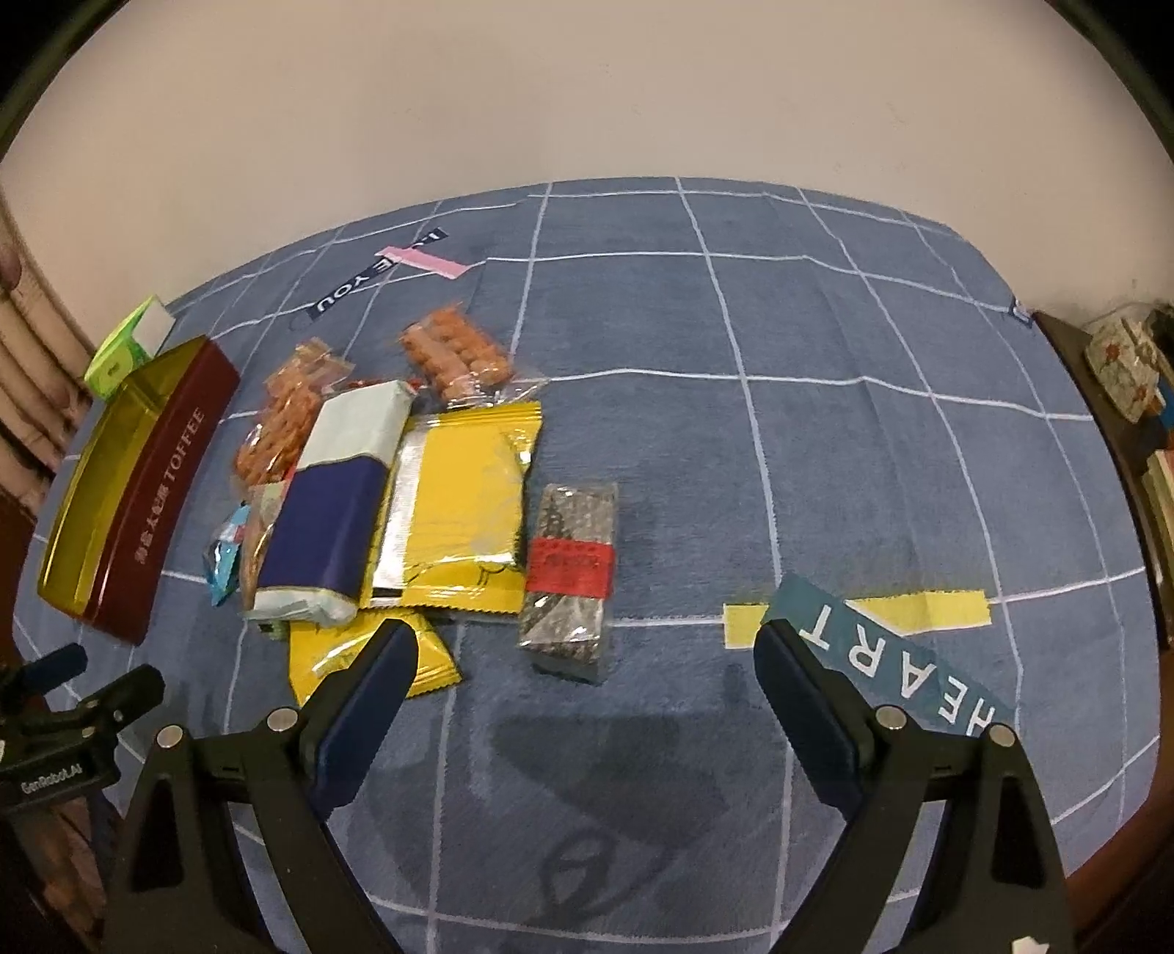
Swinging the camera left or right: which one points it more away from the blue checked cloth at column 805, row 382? left
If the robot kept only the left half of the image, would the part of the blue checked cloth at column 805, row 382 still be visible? no
